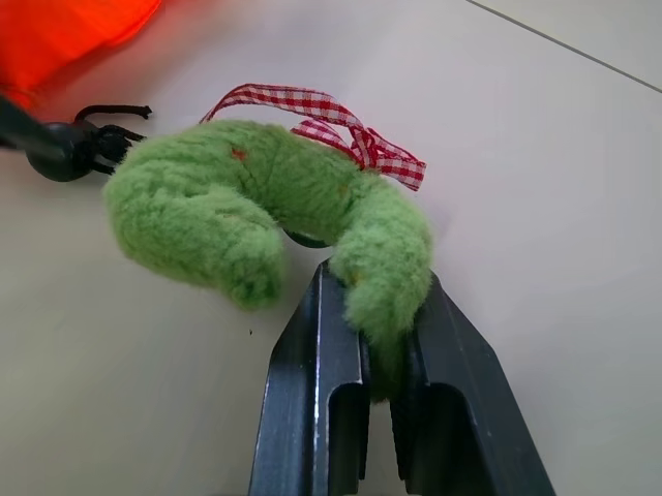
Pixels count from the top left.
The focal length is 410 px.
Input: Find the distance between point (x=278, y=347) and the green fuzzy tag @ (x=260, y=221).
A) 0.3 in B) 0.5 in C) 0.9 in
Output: C) 0.9 in
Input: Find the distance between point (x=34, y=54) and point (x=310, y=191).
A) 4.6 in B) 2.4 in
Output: A) 4.6 in
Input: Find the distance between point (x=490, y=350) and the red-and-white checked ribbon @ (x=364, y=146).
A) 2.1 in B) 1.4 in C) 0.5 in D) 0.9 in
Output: A) 2.1 in
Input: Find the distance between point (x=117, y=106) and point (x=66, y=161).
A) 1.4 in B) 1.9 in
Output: A) 1.4 in
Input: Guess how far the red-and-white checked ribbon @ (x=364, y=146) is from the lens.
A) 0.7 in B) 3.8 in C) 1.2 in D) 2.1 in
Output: B) 3.8 in
